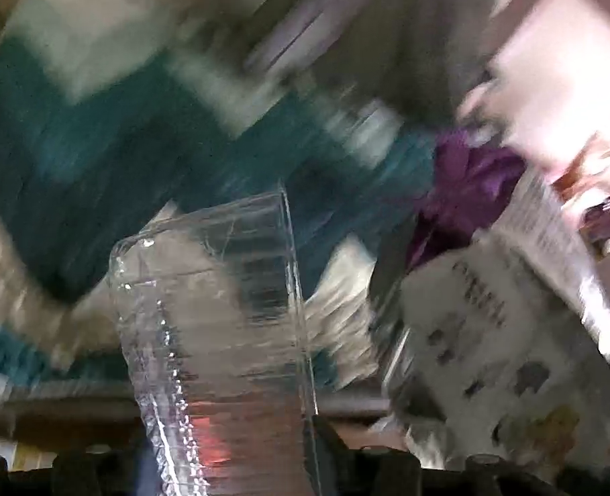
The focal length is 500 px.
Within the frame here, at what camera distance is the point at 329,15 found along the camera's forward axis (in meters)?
0.47

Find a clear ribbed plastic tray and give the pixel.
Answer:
(215, 329)

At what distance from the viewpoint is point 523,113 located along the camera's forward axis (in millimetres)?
944

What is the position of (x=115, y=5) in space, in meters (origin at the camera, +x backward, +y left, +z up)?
(-0.483, 0.198, 0.276)

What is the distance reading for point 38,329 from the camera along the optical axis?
318 millimetres

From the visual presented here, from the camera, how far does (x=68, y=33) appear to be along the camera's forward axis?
42.1cm

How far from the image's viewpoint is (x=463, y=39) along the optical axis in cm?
53.5

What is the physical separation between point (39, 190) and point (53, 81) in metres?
0.13

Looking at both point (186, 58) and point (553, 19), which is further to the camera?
point (553, 19)

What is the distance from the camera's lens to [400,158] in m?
0.53

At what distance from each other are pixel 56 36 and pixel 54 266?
0.882 ft

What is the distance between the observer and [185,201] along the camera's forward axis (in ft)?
1.16

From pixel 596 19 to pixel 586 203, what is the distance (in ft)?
1.32

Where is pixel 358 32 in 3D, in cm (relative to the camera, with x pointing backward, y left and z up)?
(-50.9, -6.3, 23.3)

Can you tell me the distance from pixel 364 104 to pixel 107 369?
380 millimetres

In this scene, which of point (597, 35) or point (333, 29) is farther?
point (597, 35)

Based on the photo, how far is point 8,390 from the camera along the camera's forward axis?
0.36 m

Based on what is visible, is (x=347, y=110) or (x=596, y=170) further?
(x=596, y=170)
